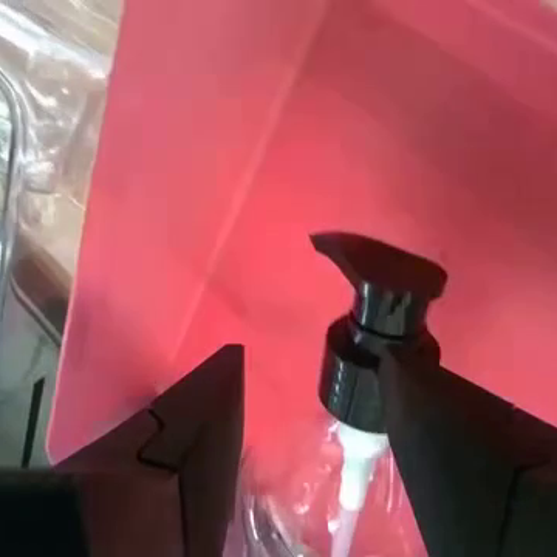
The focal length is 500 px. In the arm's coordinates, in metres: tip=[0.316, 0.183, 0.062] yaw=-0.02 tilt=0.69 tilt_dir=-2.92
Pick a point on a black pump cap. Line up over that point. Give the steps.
Black pump cap: at (379, 294)
Where the gripper would land: (345, 344)
Gap right in the picture ≈ 0.006 m
Gap up in the picture ≈ 0.013 m
Picture right, in the arm's axes = (cos(yaw), sin(yaw)) = (cos(-0.02), sin(-0.02)) = (1.000, -0.020)
Picture up, in the arm's axes = (-sin(yaw), cos(yaw)) = (0.020, 1.000)
Move = gap right × picture right + gap up × picture up = 0.006 × (1.000, -0.020) + 0.013 × (0.020, 1.000) = (0.006, 0.013) m
Goal = tip + move = (0.316, 0.183) + (0.006, 0.013) = (0.322, 0.196) m
Length of the move = √(0.006² + 0.013²) = 0.014 m
Lined up already (within 0.02 m)? 0.014 < 0.02, so yes
